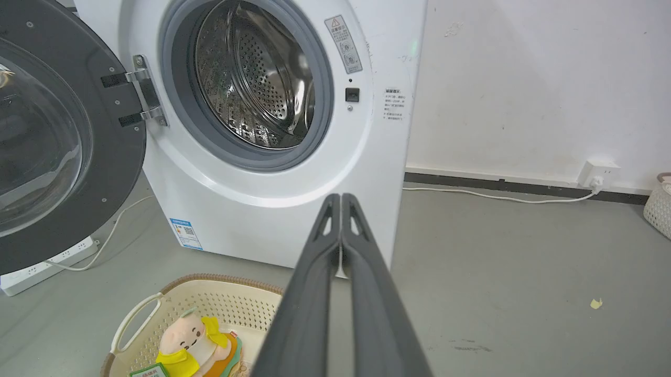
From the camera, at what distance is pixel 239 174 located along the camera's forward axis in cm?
56.2

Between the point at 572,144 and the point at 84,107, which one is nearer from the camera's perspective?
the point at 84,107

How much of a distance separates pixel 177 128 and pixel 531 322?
0.888 m

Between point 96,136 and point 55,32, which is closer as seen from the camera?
point 55,32

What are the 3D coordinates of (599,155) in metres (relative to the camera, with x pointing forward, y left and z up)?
(0.829, -0.894, 0.101)

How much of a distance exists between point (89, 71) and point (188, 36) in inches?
6.72

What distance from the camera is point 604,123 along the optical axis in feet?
2.548

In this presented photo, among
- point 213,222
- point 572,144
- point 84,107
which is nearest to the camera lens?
point 84,107

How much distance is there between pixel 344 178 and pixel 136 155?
414 mm

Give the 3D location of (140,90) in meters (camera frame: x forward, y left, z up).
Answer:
(0.483, 0.372, 0.183)

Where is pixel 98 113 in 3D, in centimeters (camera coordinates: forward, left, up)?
(43.3, 41.1, 12.5)

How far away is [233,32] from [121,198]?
0.449 metres

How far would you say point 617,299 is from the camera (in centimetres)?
58.8

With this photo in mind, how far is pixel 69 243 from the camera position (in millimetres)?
461

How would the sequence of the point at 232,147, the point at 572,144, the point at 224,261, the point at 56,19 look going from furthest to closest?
1. the point at 572,144
2. the point at 224,261
3. the point at 232,147
4. the point at 56,19

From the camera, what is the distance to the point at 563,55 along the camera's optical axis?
2.350 feet

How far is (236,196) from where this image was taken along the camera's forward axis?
1.917 feet

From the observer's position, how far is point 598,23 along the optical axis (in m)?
0.655

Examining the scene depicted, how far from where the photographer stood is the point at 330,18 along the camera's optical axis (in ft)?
1.182

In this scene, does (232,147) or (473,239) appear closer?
(232,147)

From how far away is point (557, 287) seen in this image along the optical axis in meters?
0.629

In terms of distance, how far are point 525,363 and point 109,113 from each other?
0.924 meters

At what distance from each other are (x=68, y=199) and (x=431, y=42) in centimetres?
96.0
